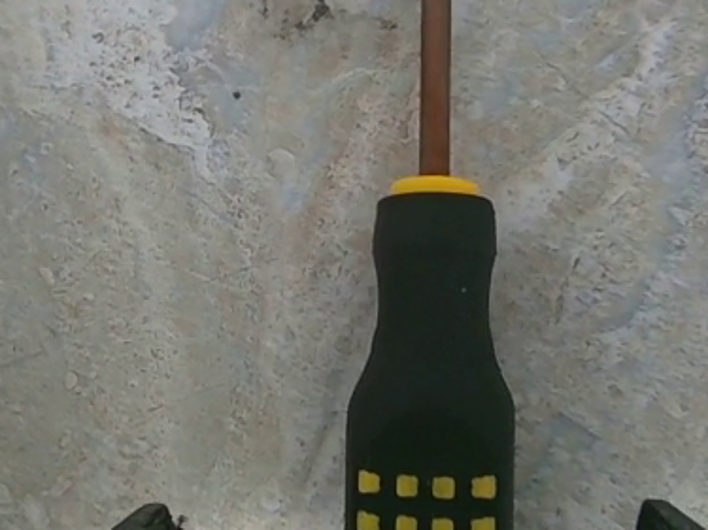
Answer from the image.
Q1. Which one is farther, camera-wise: the point at 363,23 or the point at 489,398?
(1) the point at 363,23
(2) the point at 489,398
A1. (1) the point at 363,23

Q2. In this picture, how far from the camera is the point at 578,425?
(1) 48.5 cm
(2) 12.0 cm
(3) 24.1 cm
A2. (2) 12.0 cm

Q3. Estimate the distance between the camera and the point at 76,321.
(1) 6.4 cm
(2) 3.1 cm
(3) 1.5 cm
(4) 13.4 cm
A3. (4) 13.4 cm

Q4. i need the depth for the point at 563,2
(1) 6.1 cm
(2) 12.2 cm
(3) 24.7 cm
A4. (2) 12.2 cm

Q5. From where this photo was taken, how far away is the point at 297,293?
(1) 6.9 cm
(2) 3.8 cm
(3) 12.8 cm
A5. (3) 12.8 cm

Q6. What depth does the camera see the point at 608,104 at?
(1) 12.1 cm
(2) 26.0 cm
A6. (1) 12.1 cm

